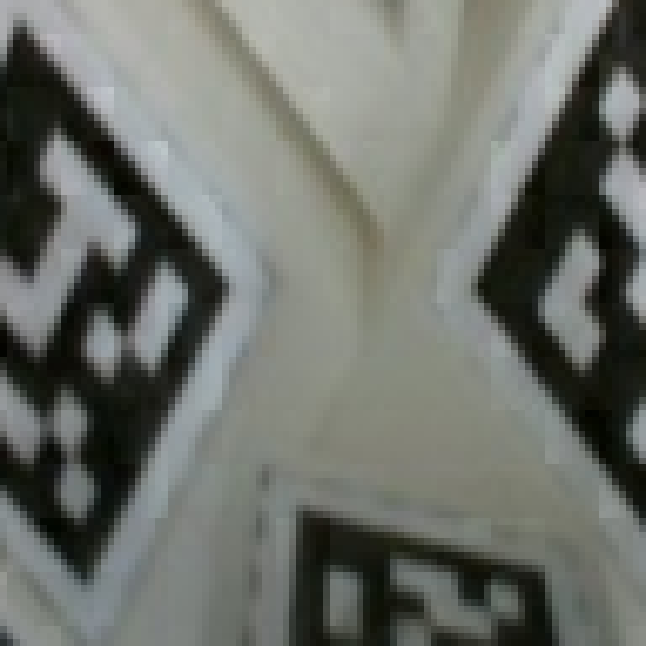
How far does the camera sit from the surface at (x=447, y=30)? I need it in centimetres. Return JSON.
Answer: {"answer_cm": 9.7}
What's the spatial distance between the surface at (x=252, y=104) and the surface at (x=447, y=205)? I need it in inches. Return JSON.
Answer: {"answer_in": 0.7}
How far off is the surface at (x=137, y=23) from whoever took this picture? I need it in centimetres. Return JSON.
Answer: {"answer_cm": 9.1}
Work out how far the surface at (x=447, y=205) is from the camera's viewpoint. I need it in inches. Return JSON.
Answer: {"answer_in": 3.6}
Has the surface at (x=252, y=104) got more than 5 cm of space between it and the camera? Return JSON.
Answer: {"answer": true}
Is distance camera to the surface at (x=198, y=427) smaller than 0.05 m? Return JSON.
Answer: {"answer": false}
